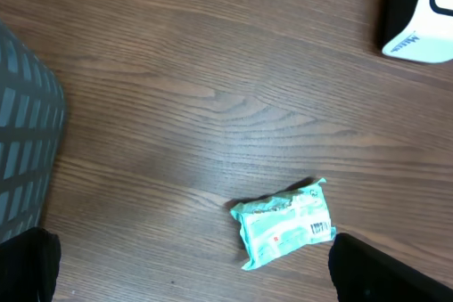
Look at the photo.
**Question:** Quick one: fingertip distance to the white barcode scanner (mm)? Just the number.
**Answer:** 366

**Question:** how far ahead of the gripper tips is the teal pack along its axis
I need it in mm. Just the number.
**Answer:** 190

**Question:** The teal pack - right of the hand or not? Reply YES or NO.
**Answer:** YES

